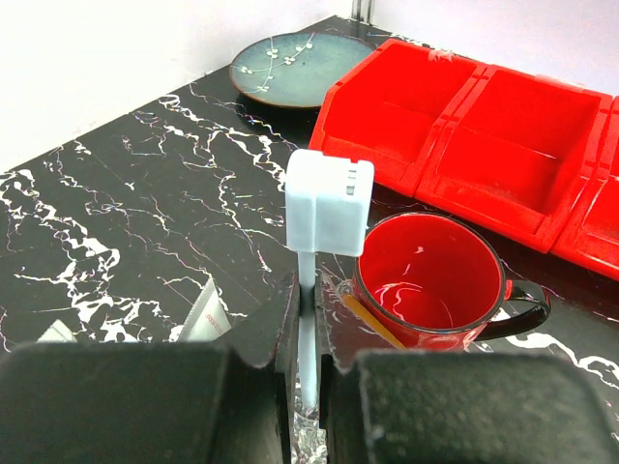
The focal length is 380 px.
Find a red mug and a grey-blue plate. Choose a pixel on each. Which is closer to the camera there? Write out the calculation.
Red mug: pixel (428, 277), depth ≈ 29.0 cm
Grey-blue plate: pixel (288, 70), depth ≈ 55.0 cm
Depths: 29.0 < 55.0
Answer: red mug
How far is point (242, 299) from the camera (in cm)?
31.7
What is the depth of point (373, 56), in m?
0.421
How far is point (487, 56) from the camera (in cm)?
63.5
